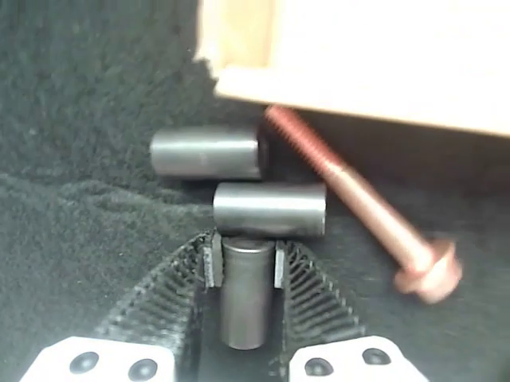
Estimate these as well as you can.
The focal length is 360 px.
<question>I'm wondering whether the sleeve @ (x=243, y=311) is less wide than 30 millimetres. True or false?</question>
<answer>true</answer>
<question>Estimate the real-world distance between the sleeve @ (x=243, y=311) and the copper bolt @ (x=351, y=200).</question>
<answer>about 51 millimetres</answer>
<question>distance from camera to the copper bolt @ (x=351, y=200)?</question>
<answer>about 120 millimetres</answer>
